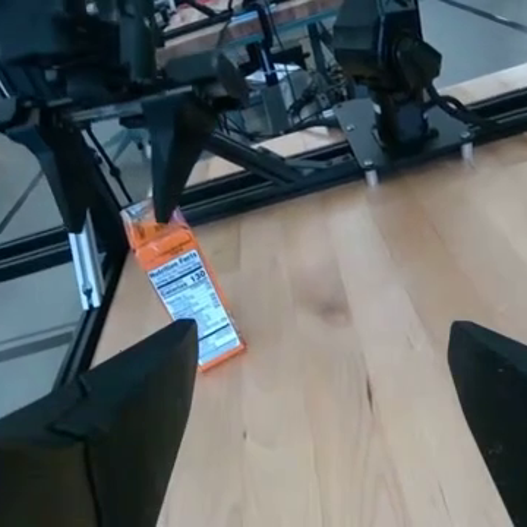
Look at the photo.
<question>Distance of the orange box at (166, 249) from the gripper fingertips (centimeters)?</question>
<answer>Roughly 22.3 centimeters</answer>
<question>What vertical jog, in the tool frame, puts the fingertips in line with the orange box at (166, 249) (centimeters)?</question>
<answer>4.8 centimeters down</answer>
